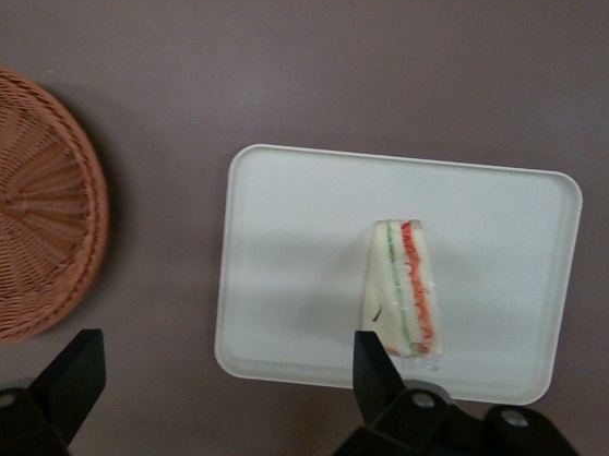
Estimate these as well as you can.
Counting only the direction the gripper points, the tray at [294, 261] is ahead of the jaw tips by 30.5 centimeters.
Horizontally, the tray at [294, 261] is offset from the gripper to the right.
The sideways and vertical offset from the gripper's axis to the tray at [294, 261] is 4.8 centimeters to the right and 6.8 centimeters down.
